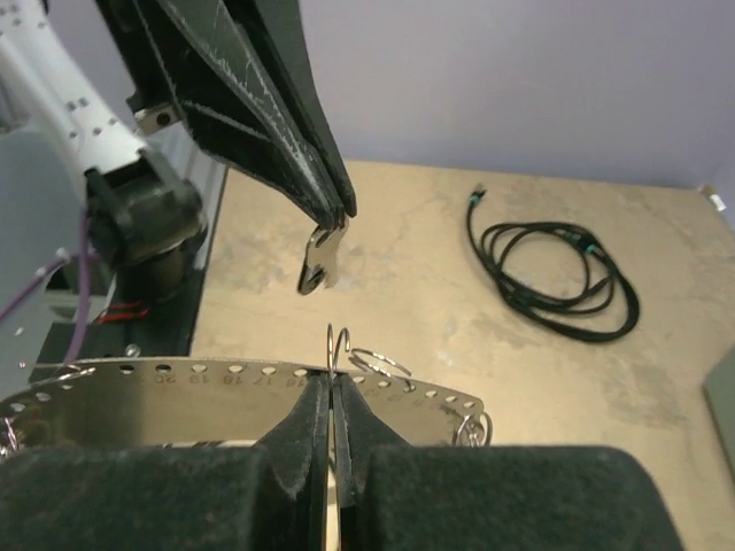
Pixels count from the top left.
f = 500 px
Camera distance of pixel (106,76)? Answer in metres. 0.625
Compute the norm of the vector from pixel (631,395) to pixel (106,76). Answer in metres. 0.719
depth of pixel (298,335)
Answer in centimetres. 49.5
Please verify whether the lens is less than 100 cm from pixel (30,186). yep
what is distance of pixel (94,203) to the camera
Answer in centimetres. 38.5
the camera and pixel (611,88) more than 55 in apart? nope
